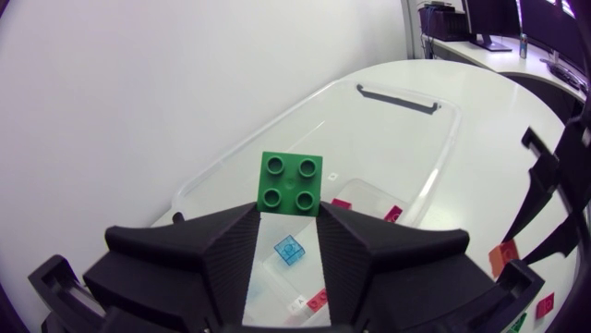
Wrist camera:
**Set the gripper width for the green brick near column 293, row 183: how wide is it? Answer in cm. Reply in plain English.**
The true width of the green brick near column 293, row 183 is 3.0 centimetres.

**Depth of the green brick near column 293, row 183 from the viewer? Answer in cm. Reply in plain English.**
The green brick near column 293, row 183 is at a depth of 10.3 centimetres.

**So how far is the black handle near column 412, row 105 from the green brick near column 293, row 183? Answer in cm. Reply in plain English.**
The estimated distance from the green brick near column 293, row 183 to the black handle near column 412, row 105 is 20.7 centimetres.

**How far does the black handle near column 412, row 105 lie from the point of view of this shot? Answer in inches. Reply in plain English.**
The depth of the black handle near column 412, row 105 is 8.8 inches.

